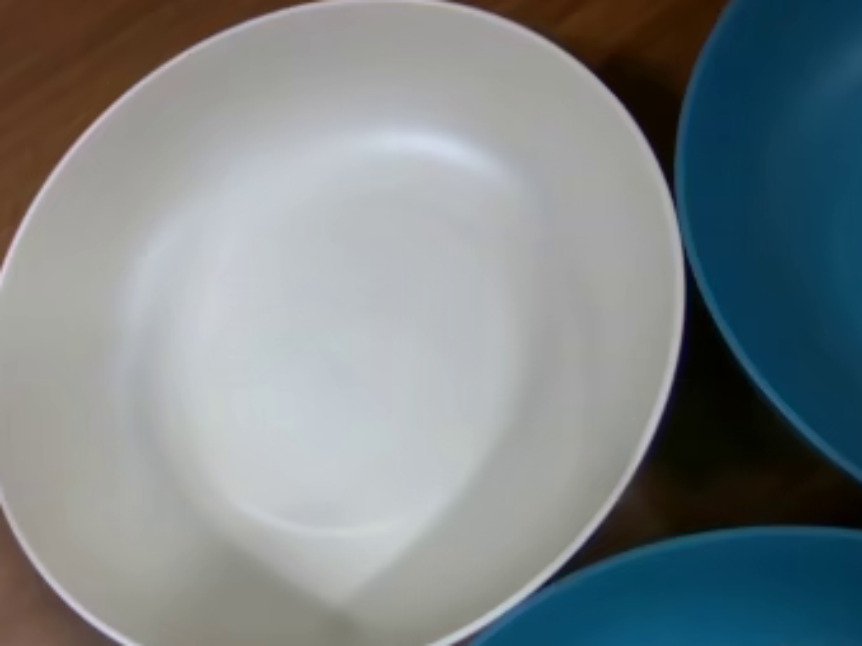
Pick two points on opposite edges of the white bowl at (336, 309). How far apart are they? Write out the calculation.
Physical span ≈ 20.2 cm
Opposite edges: (69, 603), (594, 78)
Span in the image = √((594 − 69)² + (603 − 78)²) = 742 px
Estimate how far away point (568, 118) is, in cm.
24.0
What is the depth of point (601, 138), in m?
0.231
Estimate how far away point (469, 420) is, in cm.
25.2
